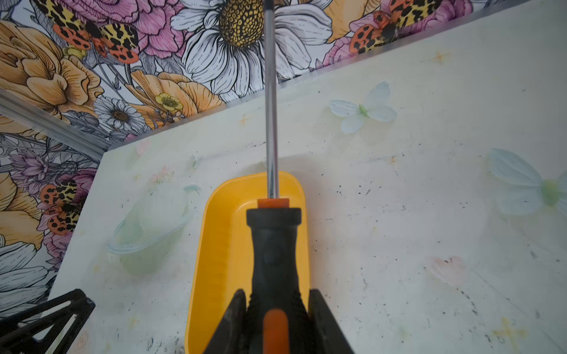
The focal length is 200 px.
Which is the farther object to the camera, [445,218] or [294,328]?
[445,218]

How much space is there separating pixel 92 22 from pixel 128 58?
68 mm

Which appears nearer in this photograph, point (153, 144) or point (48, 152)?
point (153, 144)

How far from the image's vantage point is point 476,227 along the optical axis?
236 mm

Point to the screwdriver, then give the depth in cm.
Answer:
(273,242), 8.0 cm

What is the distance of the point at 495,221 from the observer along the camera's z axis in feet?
0.759

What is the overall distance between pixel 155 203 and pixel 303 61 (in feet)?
1.456

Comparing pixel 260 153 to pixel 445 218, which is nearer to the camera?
pixel 445 218

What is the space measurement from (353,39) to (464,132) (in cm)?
26.1

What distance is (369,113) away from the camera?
0.336 metres

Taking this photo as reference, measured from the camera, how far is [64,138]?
597 millimetres

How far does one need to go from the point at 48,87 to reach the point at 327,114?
66.3cm

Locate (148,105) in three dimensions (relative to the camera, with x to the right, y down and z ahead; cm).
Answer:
(-34.9, -20.0, 53.4)

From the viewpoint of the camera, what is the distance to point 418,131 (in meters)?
0.297

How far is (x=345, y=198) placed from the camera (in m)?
0.300

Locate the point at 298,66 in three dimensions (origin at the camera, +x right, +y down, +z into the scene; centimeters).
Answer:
(4.4, -24.8, 44.5)

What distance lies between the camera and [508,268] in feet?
0.702

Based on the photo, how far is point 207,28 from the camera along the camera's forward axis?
0.373 m
